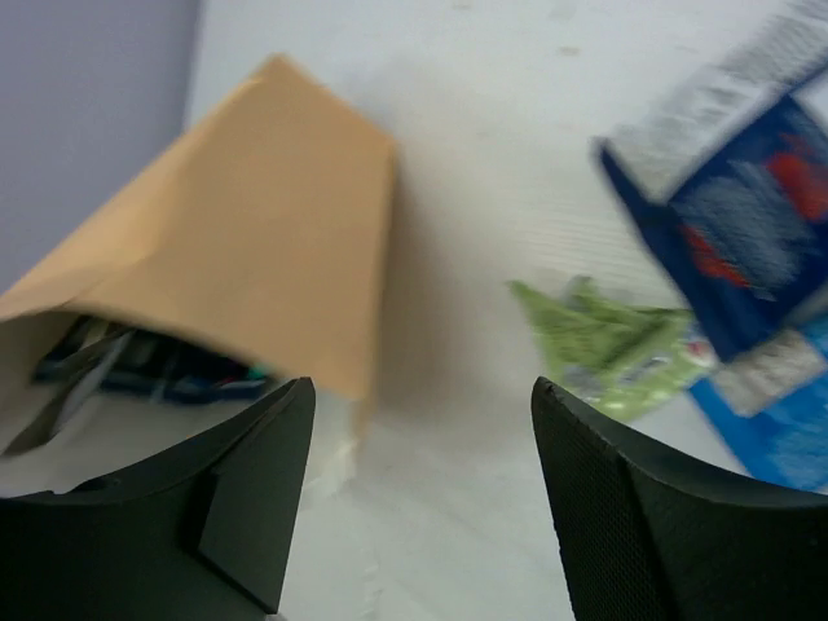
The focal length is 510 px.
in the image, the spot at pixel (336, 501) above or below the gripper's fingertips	below
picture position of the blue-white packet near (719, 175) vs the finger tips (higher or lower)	higher
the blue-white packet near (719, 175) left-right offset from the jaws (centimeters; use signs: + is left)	-13.2
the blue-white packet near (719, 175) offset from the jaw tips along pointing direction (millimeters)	110
